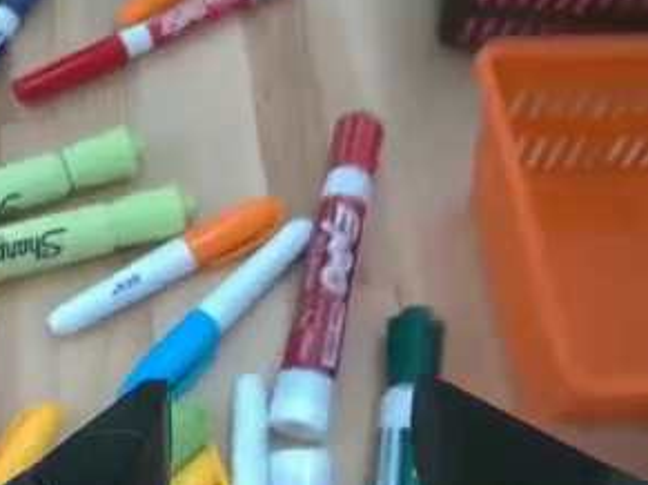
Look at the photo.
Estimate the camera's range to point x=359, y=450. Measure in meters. 0.219 m
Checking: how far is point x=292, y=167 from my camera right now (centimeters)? 26.9 cm
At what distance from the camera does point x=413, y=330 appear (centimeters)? 22.4 cm
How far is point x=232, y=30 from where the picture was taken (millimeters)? 302 mm
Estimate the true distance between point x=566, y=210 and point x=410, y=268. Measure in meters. 0.062 m
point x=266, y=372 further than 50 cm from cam No
